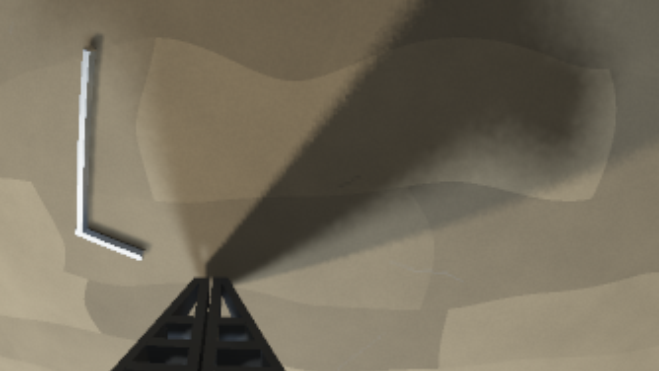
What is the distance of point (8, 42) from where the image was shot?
99 mm

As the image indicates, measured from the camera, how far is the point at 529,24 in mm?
88

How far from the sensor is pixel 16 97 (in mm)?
107

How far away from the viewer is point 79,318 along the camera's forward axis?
154mm

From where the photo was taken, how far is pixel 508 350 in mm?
138

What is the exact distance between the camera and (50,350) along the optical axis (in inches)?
6.73

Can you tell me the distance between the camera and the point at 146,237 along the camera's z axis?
12.8cm

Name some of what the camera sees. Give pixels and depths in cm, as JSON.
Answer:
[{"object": "hex key", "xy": [83, 164], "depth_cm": 11.3}]
